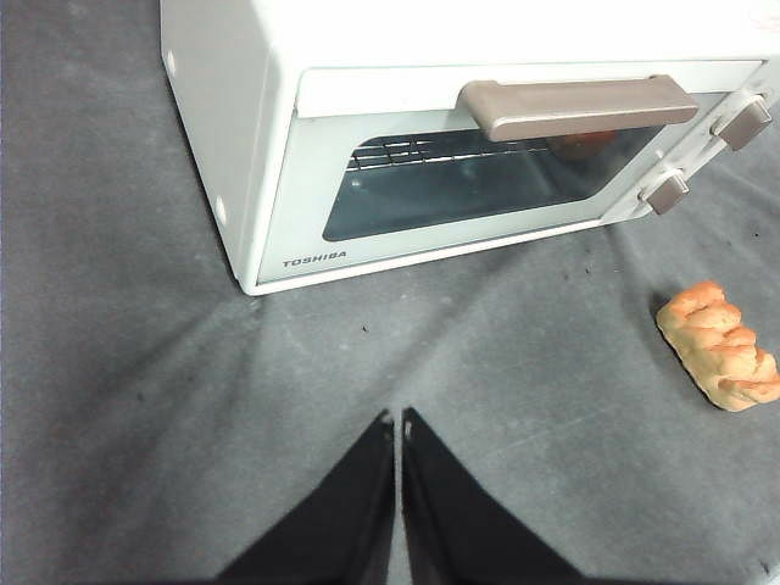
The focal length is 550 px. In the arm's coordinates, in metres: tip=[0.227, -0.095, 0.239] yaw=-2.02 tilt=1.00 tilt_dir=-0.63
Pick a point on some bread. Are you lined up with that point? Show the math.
Bread: pixel (733, 371)
Where the gripper would land if lowered straight down: (289, 581)
Offset right in the picture ≈ 0.313 m
Offset up in the picture ≈ 0.150 m
Picture right, in the arm's axes = (cos(yaw), sin(yaw)) = (cos(-2.02), sin(-2.02)) = (-0.434, -0.901)
Picture up, in the arm's axes = (-sin(yaw), cos(yaw)) = (0.901, -0.434)
Move = offset right × picture right + offset up × picture up = 0.313 × (-0.434, -0.901) + 0.150 × (0.901, -0.434) = (-0.001, -0.347) m
Goal = tip + move = (0.227, -0.095) + (-0.001, -0.347) = (0.226, -0.442) m
Length of the move = √((-0.001)² + (-0.347)²) = 0.347 m
Lined up (within 0.02 m)? 0.347 ≥ 0.02, so no
